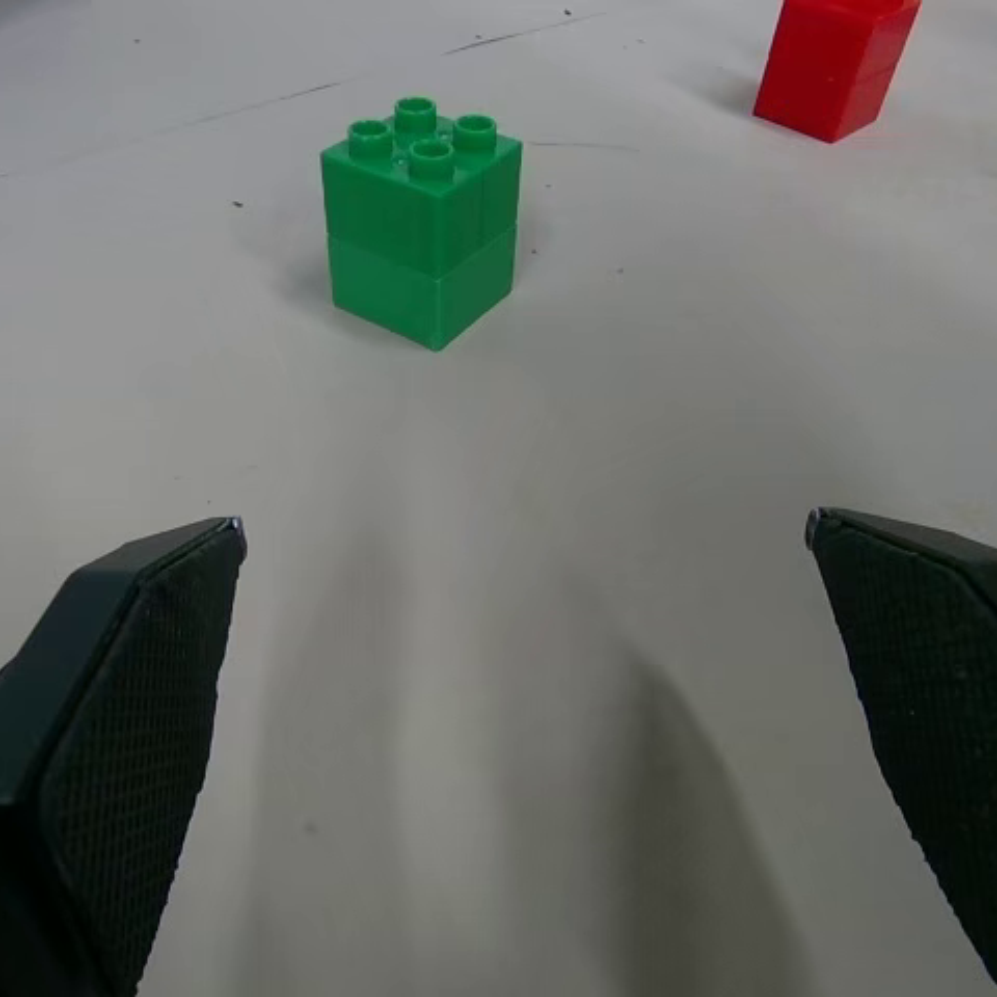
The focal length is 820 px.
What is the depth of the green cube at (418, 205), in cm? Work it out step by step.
True span ~ 5.1 cm
Edges: (410, 340), (425, 97)
Span in pixels = sqrt((425 - 410)**2 + (340 - 97)**2) = 243 px
Distance from the camera = focal length * true span / span in pixels = 820 * 5.1 / 243 = 17.2 cm
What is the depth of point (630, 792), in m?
0.114
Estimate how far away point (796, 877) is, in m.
0.104
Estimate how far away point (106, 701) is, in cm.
6.5
